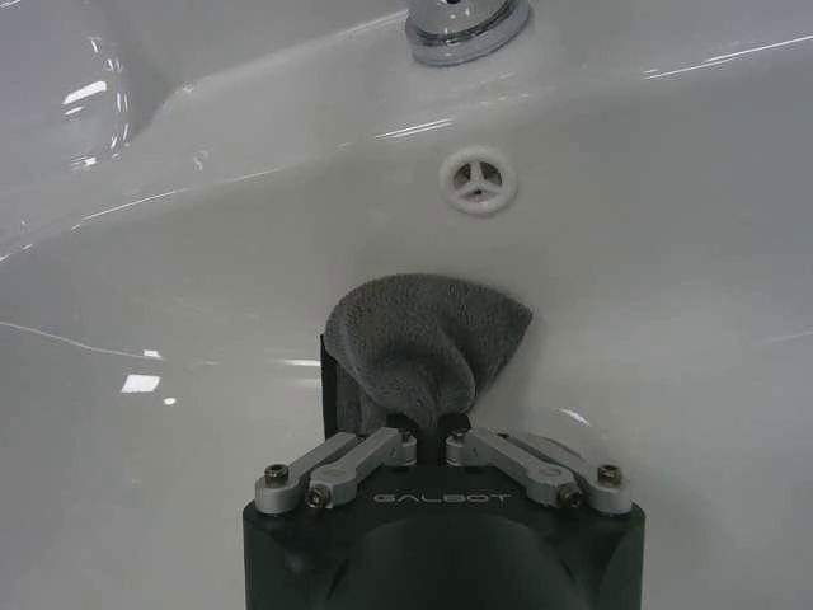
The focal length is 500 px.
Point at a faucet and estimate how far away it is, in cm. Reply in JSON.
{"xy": [450, 32], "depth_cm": 19.8}
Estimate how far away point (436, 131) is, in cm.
19.4
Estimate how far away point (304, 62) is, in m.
0.248
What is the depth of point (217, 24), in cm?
24.8
